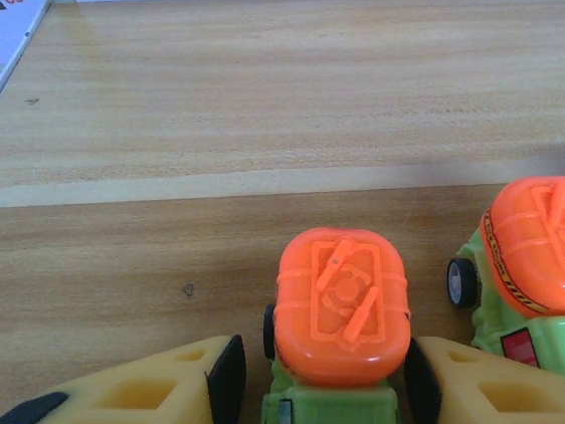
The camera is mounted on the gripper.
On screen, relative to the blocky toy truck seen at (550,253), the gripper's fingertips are lower.
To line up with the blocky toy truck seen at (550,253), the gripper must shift right.
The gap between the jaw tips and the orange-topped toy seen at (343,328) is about 2.8 centimetres.
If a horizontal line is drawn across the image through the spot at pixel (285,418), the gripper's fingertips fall above it.
